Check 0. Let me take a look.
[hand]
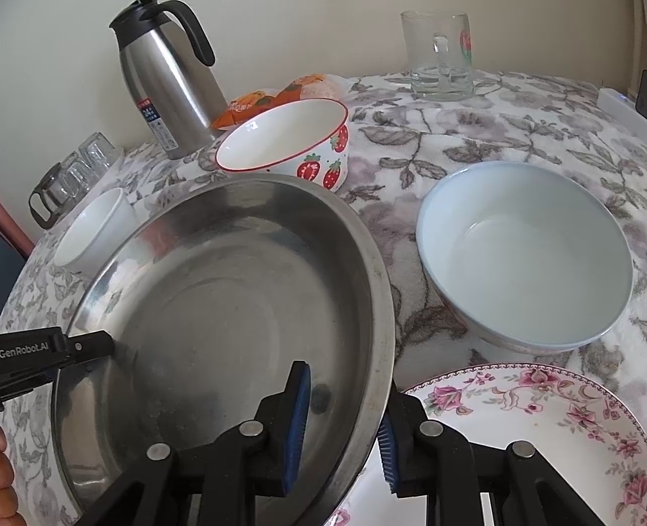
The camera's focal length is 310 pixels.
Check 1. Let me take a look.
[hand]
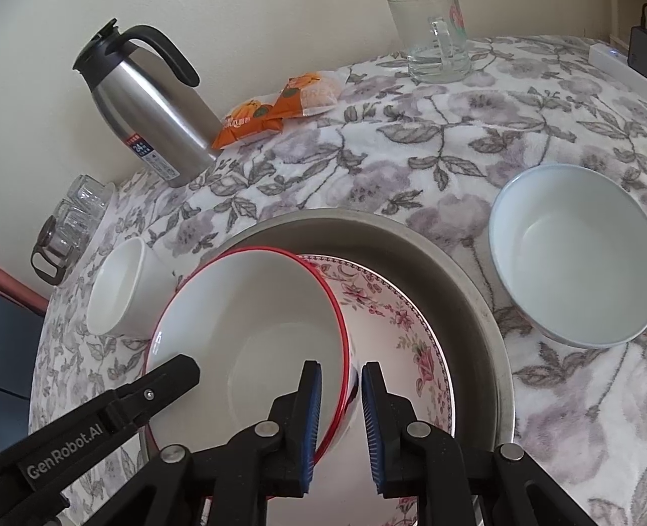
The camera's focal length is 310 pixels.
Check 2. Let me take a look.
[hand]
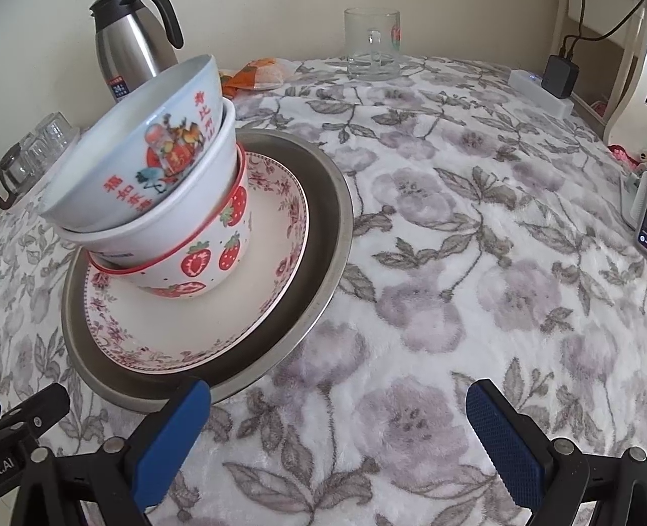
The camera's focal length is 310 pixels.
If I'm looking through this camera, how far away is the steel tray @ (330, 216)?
It's 18.5 centimetres away.
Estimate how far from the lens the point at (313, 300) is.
Roughly 15.2 centimetres.
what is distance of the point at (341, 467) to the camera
The camera is 15.4 centimetres from the point at (341, 467).
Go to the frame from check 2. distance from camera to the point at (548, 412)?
The camera is 14.8 centimetres from the point at (548, 412).
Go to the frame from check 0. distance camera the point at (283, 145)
It's about 28.8 centimetres away.
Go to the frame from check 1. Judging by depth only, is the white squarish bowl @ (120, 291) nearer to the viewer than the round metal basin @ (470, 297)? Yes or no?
No.
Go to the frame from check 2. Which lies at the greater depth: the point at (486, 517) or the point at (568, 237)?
Probably the point at (568, 237).
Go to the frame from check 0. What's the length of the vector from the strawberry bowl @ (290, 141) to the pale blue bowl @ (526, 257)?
Best guess: 23.2 centimetres.
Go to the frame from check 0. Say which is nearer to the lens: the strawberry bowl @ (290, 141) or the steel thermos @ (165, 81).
The strawberry bowl, I think.
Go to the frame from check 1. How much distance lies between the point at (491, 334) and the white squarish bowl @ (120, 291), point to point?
They're about 38.3 centimetres apart.
